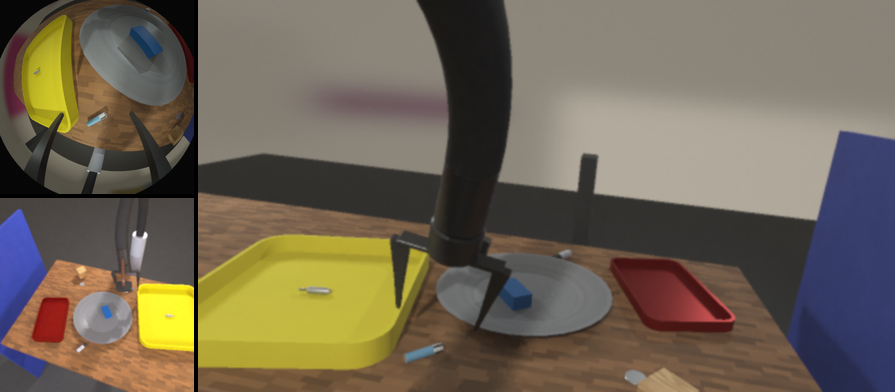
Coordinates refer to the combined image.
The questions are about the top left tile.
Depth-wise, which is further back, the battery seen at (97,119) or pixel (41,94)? pixel (41,94)
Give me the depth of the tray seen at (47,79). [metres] 0.127 metres
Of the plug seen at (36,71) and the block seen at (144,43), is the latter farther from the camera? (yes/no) no
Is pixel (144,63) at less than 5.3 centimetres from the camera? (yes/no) no
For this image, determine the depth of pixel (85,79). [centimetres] 11.0 centimetres
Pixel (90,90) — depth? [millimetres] 112 millimetres
